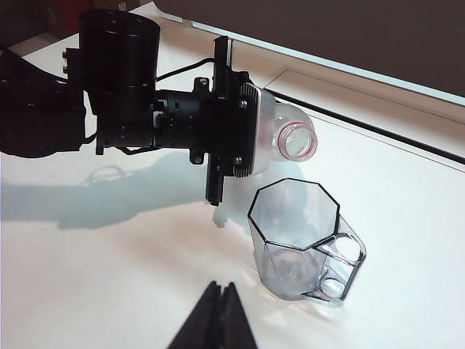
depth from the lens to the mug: 29.5 centimeters
